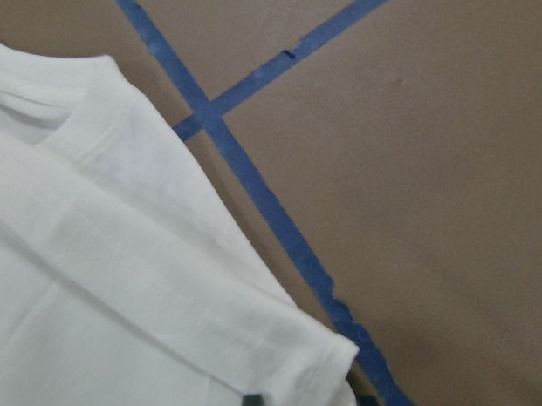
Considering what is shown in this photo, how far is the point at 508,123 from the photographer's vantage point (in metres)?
0.164

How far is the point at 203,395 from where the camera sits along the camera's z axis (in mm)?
162

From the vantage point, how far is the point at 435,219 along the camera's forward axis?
0.161 m

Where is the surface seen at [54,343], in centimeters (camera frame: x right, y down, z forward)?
(-9.4, 6.2, 17.7)

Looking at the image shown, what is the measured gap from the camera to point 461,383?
0.479 feet

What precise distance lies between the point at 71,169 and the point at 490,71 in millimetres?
193

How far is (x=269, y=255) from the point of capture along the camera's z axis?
17.0 centimetres

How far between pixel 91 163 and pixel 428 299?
16.2 centimetres

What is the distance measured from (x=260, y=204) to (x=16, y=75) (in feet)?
0.519

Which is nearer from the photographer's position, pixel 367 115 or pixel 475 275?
pixel 475 275

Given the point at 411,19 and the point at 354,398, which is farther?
the point at 411,19

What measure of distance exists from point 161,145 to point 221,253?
0.060 m

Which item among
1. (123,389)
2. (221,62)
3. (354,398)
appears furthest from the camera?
(221,62)

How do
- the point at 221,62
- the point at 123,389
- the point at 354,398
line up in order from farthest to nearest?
1. the point at 221,62
2. the point at 123,389
3. the point at 354,398

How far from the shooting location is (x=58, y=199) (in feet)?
0.597

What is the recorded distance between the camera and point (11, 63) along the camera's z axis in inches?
8.78

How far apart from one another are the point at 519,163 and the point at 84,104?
0.657ft

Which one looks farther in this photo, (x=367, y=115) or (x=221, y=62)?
(x=221, y=62)

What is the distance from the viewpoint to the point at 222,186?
18.2 centimetres

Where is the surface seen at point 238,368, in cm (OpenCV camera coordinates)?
(-1.3, 6.4, 15.8)

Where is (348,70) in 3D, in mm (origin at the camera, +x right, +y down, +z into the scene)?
(35, -61, 183)

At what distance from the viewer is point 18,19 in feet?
0.757

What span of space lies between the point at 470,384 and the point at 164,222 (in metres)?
0.137
